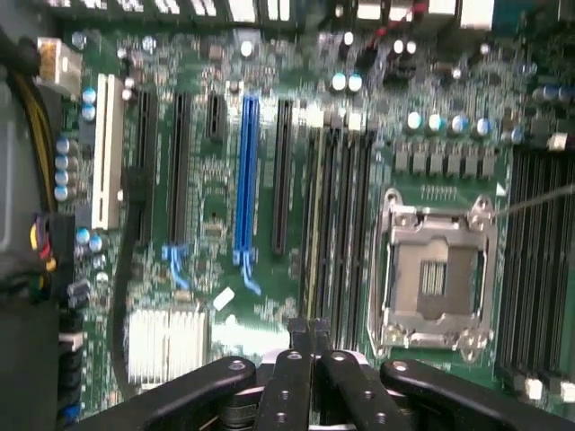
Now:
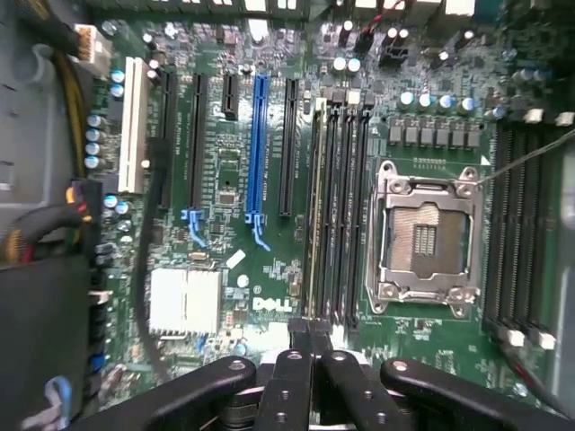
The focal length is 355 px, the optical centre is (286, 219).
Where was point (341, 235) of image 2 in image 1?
[341, 272]
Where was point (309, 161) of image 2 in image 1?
[305, 190]
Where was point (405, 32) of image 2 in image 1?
[413, 46]
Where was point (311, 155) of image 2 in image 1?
[307, 184]
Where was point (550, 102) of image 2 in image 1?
[574, 125]
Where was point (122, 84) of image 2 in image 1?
[94, 105]
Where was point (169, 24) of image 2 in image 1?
[147, 36]
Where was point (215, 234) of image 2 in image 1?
[200, 272]
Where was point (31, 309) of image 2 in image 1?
out of view
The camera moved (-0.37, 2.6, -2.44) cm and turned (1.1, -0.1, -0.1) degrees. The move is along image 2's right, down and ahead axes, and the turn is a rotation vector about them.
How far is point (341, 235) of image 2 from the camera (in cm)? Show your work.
In image 1: (341, 272)
Lens distortion: small
With the camera's turn undone = (341, 272) rotated by (-1.1, 0.1, 0.1) degrees = (342, 279)
Shift in y = 279 - 235 = 44 px
Pixels from centre = 279 - 219 = 60 px
Depth = (focal length * move down - pixels from centre * move ahead) / shift = (355 * 2.6 - 60 * (-2.44)) / 44 = (923 - (-146.4)) / 44 = 1069.4 / 44 = 24.3 cm
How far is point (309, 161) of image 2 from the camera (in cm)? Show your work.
In image 1: (305, 190)
Lens distortion: small
With the camera's turn undone = (305, 190) rotated by (-1.1, 0.1, 0.1) degrees = (306, 197)
Shift in y = 197 - 161 = 36 px
Pixels from centre = 197 - 219 = -22 px
Depth = (focal length * move down - pixels from centre * move ahead) / shift = (355 * 2.6 - (-22) * (-2.44)) / 36 = (923 - 53.68) / 36 = 869.32 / 36 = 24.1 cm
